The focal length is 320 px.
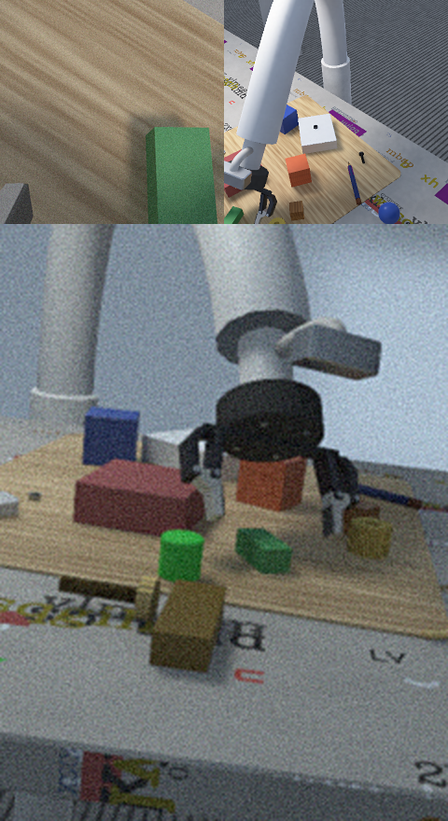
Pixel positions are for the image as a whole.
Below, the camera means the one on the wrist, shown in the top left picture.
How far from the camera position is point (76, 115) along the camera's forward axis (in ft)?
0.436

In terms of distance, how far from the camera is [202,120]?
0.450ft

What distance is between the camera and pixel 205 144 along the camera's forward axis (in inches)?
4.60

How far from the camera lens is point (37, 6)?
0.143 meters

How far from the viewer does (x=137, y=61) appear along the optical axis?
14.1cm

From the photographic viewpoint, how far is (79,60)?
0.139m

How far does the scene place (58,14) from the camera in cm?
14.3

